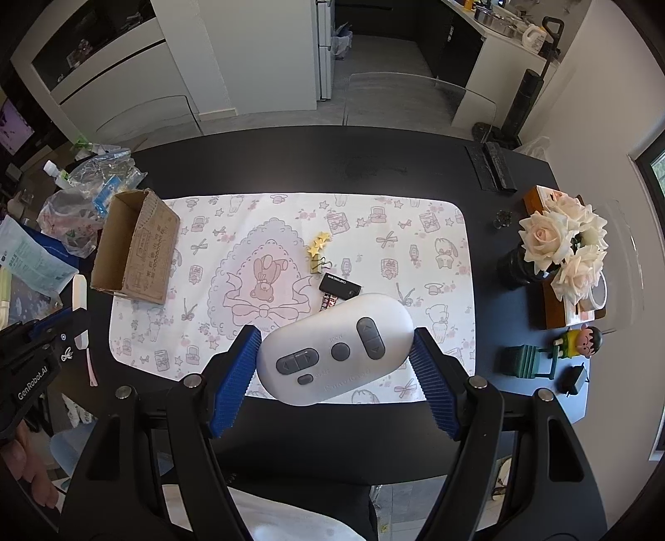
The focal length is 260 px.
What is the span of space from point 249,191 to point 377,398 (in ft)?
1.571

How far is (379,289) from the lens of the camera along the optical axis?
17.76 inches

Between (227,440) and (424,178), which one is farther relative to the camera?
(424,178)

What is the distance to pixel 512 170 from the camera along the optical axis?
543 mm

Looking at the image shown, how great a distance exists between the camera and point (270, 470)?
1.143 feet

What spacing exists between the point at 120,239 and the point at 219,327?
0.290 m

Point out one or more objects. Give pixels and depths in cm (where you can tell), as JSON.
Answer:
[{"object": "white oval remote", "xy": [333, 348], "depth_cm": 10.5}, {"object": "green toy chair", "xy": [530, 362], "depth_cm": 36.3}, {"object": "small figurine", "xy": [580, 339]}, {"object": "box", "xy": [137, 250], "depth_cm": 35.3}]

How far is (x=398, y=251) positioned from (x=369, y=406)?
287 millimetres

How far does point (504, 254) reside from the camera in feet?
1.549

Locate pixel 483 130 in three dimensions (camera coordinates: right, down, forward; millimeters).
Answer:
(1027, -916, 1361)

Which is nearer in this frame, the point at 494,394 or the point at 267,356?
the point at 494,394

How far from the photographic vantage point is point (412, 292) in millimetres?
449

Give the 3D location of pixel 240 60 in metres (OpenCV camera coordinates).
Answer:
(-0.568, -1.248, 1.128)

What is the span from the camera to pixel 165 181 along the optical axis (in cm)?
53.3

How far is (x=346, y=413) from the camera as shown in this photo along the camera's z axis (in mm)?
386

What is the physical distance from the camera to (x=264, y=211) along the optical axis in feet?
1.637

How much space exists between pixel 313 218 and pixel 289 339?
15.88 inches

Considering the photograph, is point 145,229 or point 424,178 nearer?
point 145,229
